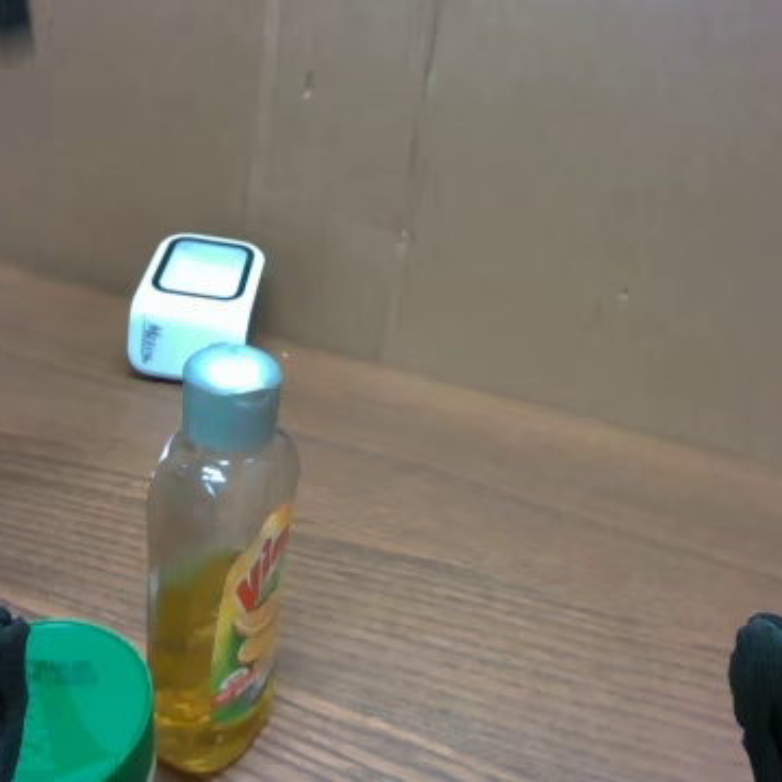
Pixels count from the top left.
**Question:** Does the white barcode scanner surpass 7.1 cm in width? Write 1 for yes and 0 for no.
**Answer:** 1

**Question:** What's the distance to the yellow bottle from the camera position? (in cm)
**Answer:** 22.2

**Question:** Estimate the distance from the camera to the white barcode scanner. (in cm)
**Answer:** 55.2

